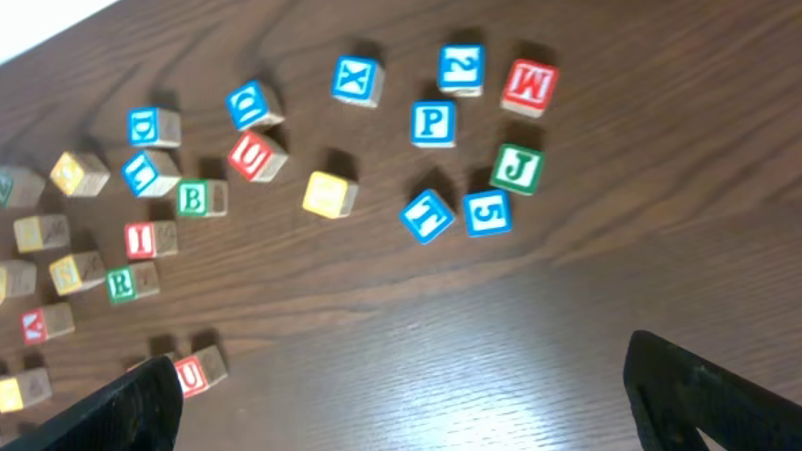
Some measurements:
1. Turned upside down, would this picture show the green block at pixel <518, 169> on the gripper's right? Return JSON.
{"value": "no"}
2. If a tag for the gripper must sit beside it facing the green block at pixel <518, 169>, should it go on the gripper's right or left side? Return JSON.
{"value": "right"}
